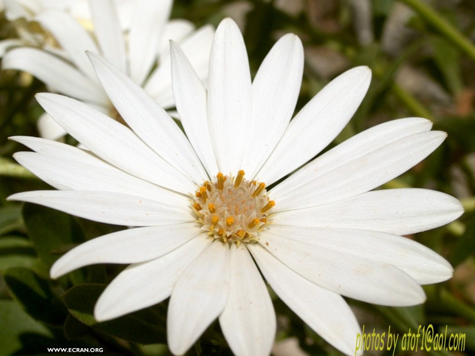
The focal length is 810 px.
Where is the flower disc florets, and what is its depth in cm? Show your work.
Position in the image: (232, 208)
Edge pixels: (192, 201), (268, 213)
Size in the image = √((268 − 192)² + (213 − 201)²) = 77 px
Physical size ≈ 1.4 cm
Depth = focal length × physical size ÷ size in the image = 810 × 1.4 ÷ 77 = 14.7 cm
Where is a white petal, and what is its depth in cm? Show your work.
Position in the image: (380, 212)
Edge pixels: (273, 218), (461, 208)
Size in the image = √((461 − 273)² + (218 − 208)²) = 188 px
Physical size ≈ 3.1 cm
Depth = focal length × physical size ÷ size in the image = 810 × 3.1 ÷ 188 = 13.4 cm
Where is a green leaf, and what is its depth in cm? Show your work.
Position in the image: (118, 327)
Edge pixels: (62, 296), (165, 337)
Size in the image = √((165 − 62)² + (337 − 296)²) = 111 px
Physical size ≈ 1.8 cm
Depth = focal length × physical size ÷ size in the image = 810 × 1.8 ÷ 111 = 13.1 cm
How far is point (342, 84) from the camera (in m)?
0.143
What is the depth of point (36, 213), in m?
0.143
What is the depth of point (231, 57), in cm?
14.4
